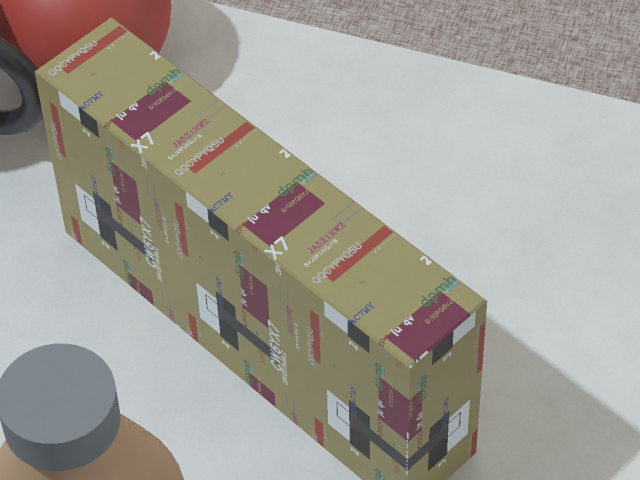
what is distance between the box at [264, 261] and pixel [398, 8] 135.0 centimetres
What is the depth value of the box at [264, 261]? 66.3 centimetres
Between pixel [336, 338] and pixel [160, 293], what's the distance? 10.9 centimetres
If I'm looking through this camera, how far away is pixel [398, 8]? 199.0 centimetres
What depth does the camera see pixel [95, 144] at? 70.7 centimetres
